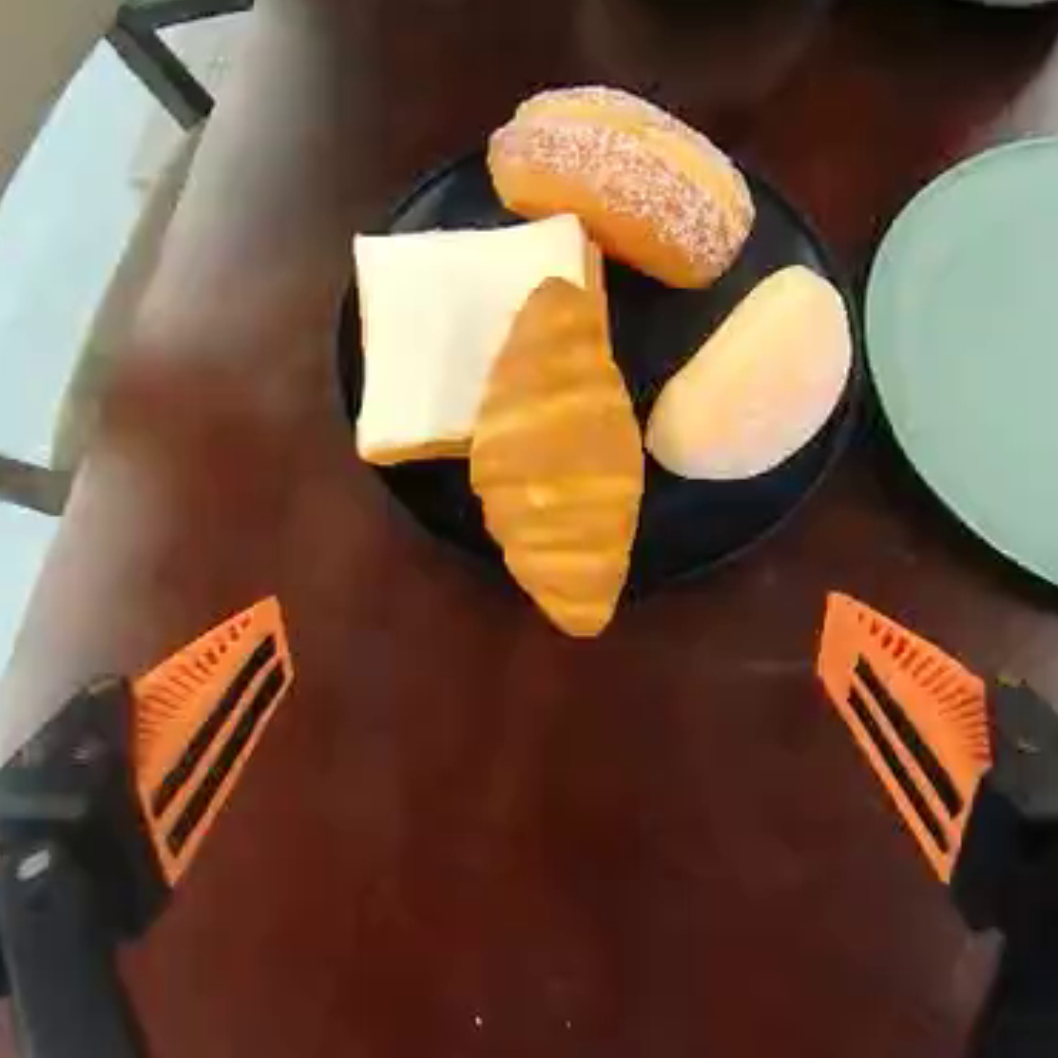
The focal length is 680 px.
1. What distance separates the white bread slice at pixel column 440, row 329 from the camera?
31.3 cm
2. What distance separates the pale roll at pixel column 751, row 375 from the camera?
28.8 cm
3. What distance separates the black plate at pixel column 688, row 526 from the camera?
31.4 cm
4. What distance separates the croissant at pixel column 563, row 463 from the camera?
25.5 cm
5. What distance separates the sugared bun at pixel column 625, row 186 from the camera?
31.6 cm
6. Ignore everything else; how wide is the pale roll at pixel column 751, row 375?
6.2 cm
